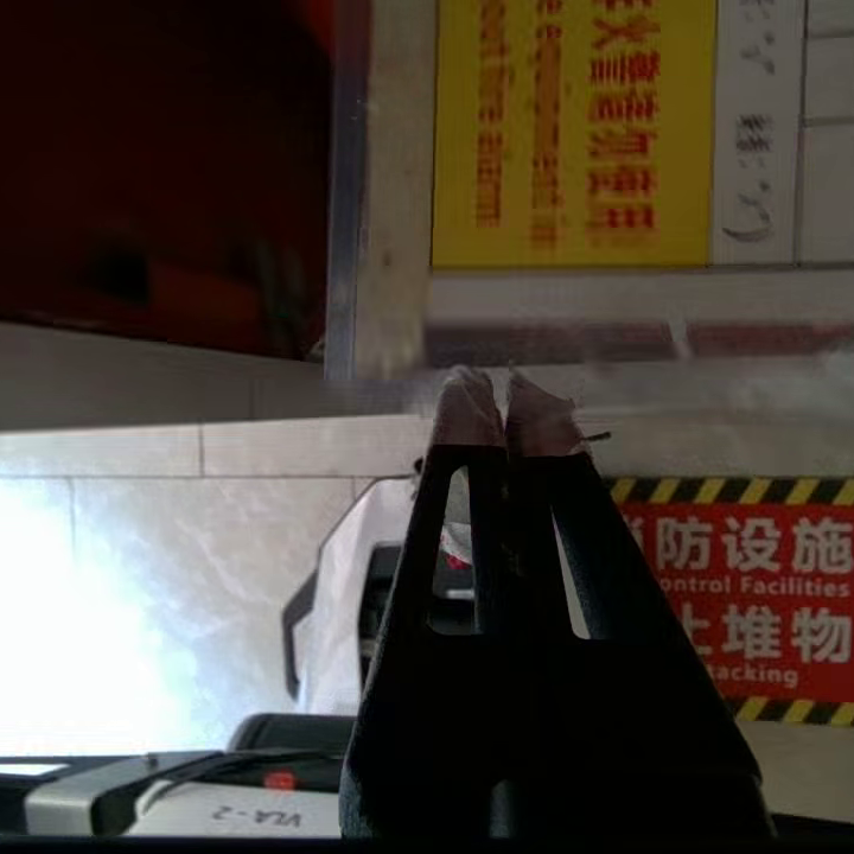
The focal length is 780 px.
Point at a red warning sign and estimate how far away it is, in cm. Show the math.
Position in the image: (776, 606)
Endpoints: (767, 477), (767, 720)
Size in the image = 720 - 477 = 243 px
Physical size ~ 39.4 cm
Depth = focal length * physical size / size in the image = 780 * 39.4 / 243 = 126.5 cm
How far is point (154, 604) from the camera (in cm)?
155.1
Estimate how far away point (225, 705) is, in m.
1.541
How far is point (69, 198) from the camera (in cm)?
18.4
